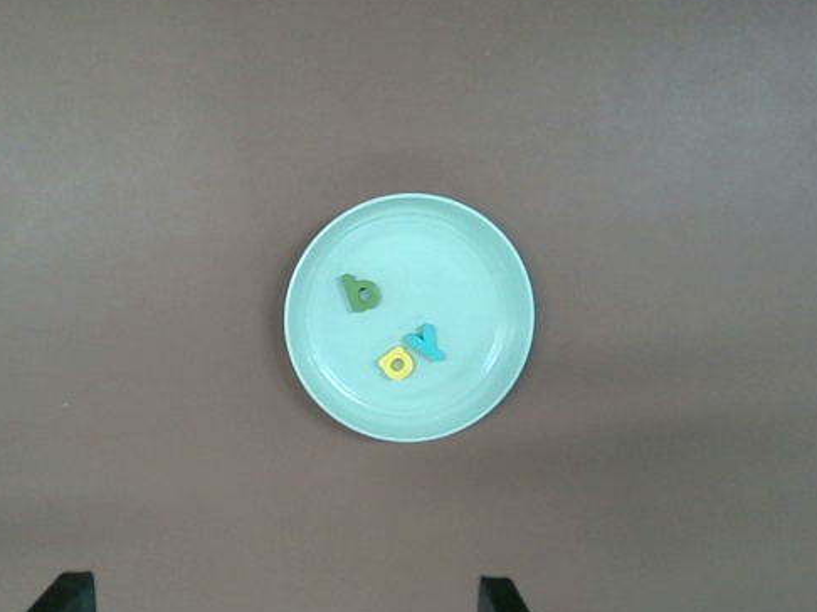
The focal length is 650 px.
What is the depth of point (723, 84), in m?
0.512
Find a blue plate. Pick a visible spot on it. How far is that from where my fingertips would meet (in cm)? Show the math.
Where the fingertips would meet: pixel (292, 591), depth ≈ 16.4 cm
Blue plate: pixel (426, 259), depth ≈ 52.7 cm
Forward = object depth - fingertip depth = 52.7 - 16.4 = 36.3 cm
Right of the fingertips ≈ 8.4 cm
Down from the fingertips ≈ -13.6 cm
Total distance = sqrt(forward^2 + right^2 + down^2) = sqrt(36.3^2 + 8.4^2 + (-13.6)^2) = 39.7 cm
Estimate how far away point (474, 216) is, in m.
0.504
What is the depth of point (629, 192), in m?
0.525
